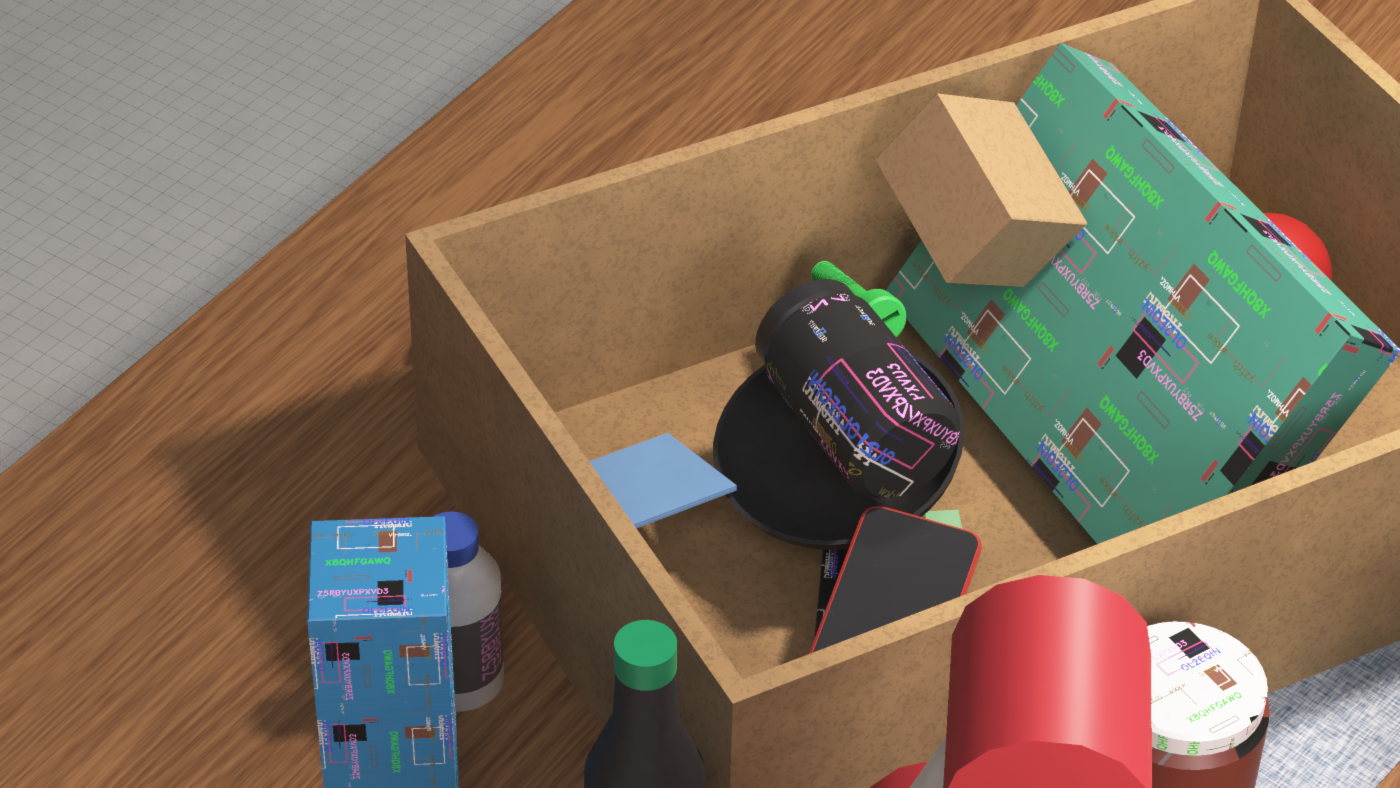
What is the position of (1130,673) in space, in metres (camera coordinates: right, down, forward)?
(0.183, 0.119, 1.346)

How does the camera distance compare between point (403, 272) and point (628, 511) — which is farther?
point (403, 272)

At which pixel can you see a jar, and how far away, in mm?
[857,389], 1762 mm

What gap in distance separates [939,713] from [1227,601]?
0.181 meters

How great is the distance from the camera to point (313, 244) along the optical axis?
2.067m

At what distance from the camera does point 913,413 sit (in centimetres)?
174.9

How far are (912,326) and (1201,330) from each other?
256mm

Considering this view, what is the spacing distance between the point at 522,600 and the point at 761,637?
0.459 feet

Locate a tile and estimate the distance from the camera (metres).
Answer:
[659, 479], 1.824 metres

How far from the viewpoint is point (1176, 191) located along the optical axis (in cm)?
183.9

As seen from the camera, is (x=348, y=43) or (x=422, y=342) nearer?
(x=422, y=342)

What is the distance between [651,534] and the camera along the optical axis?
187.4cm

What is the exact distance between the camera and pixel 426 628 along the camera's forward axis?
1545 mm

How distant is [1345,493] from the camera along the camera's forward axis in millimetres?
1701

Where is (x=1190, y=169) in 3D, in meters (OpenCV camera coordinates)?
(0.285, -0.131, 1.842)

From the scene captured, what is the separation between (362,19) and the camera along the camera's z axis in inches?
128.90

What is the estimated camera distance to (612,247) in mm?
1884

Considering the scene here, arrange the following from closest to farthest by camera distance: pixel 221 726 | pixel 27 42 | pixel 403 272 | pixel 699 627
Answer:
pixel 699 627 → pixel 221 726 → pixel 403 272 → pixel 27 42

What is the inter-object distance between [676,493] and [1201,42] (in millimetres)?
485
